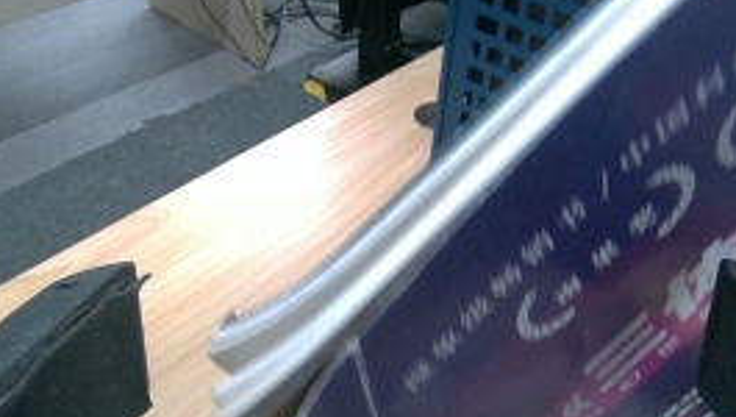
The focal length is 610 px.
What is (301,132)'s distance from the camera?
0.537 meters

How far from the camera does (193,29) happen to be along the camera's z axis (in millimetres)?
1992

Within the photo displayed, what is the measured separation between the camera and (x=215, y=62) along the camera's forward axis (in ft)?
6.043

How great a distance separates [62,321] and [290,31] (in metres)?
2.028

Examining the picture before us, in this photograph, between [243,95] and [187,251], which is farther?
[243,95]

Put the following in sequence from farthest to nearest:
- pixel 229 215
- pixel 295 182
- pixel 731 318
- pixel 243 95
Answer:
pixel 243 95 → pixel 295 182 → pixel 229 215 → pixel 731 318

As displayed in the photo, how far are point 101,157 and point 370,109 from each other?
1120mm

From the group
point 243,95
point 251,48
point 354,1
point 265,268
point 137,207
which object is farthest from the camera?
point 251,48

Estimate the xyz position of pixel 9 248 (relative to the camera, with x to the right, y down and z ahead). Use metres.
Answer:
(-0.748, 0.084, 1.234)

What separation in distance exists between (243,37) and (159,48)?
0.945 ft

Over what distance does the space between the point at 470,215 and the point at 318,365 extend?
0.083 feet

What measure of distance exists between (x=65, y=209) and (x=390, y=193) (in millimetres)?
1092

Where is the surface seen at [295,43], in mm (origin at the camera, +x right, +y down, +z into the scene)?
(-231, -522, 1950)

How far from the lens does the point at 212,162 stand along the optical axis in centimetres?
147.6

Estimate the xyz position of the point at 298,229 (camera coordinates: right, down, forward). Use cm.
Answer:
(-5.1, 1.6, 44.3)

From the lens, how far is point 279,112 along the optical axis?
64.96 inches

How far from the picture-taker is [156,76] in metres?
1.775

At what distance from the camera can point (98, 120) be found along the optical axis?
1596mm

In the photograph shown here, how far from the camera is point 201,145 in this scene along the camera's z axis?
152.2 centimetres

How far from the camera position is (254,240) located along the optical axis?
0.433m

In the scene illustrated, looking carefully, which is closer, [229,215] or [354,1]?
[229,215]

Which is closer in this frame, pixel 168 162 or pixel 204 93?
pixel 168 162

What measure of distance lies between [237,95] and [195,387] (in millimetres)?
1451
